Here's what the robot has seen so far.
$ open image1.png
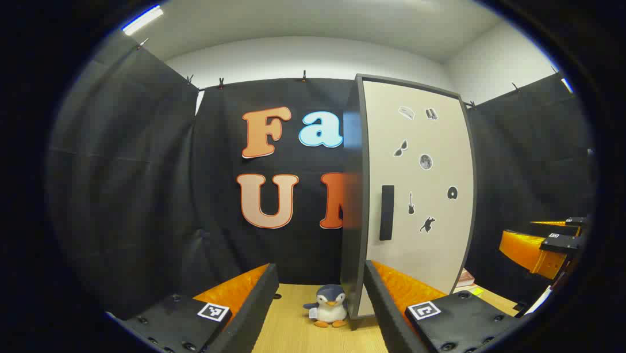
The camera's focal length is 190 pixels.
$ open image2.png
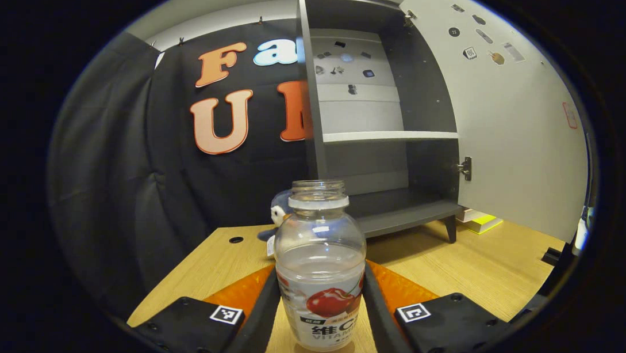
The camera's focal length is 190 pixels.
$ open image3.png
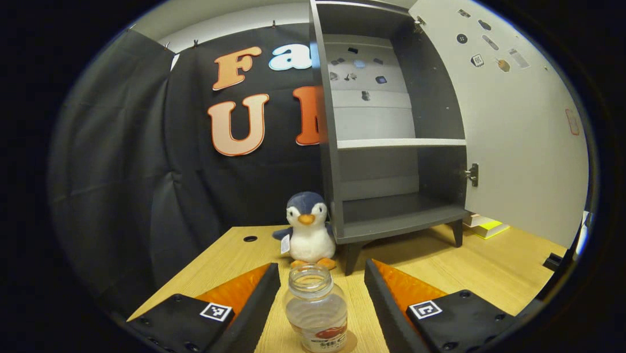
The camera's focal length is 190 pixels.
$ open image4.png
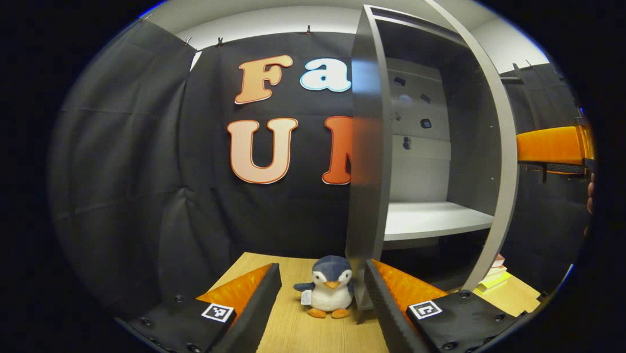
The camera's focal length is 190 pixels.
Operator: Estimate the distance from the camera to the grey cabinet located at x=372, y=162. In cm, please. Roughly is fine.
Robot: 34 centimeters
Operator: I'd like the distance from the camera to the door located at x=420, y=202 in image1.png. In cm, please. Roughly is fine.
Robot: 42 centimeters
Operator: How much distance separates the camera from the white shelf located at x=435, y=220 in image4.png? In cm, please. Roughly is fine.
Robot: 32 centimeters
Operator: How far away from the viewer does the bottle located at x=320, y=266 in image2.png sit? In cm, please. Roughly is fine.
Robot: 9 centimeters
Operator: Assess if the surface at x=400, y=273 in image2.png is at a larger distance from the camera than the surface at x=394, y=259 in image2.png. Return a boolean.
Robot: False
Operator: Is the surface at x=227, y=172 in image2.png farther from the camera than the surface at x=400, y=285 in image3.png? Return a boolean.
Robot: True
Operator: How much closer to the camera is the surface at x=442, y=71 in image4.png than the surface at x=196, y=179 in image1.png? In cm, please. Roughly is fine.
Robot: 40 centimeters
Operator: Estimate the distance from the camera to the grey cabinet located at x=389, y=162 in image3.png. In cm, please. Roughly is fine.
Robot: 60 centimeters
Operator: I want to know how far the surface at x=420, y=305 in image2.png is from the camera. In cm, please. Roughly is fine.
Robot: 6 centimeters
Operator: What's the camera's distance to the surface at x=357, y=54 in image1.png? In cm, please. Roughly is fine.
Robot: 113 centimeters
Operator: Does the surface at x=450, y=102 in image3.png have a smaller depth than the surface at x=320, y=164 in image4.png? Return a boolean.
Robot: True
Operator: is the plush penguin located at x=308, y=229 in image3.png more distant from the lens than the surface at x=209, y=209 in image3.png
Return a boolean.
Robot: False
